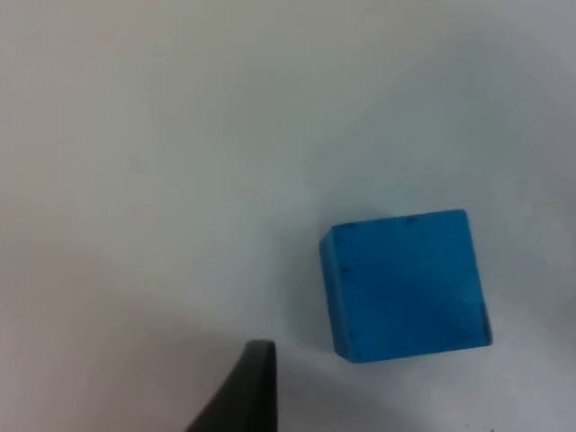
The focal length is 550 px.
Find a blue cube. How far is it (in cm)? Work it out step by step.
Location: (402, 279)
Edge pixels: (395, 217), (414, 355)
Apparent size = √((414 - 395)² + (355 - 217)²) = 139 px
Actual size ≈ 4.6 cm
Depth = focal length · actual size / apparent size = 550 · 4.6 / 139 = 18.2 cm
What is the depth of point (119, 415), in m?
0.22
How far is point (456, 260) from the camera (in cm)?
18.6
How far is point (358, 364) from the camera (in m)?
0.23
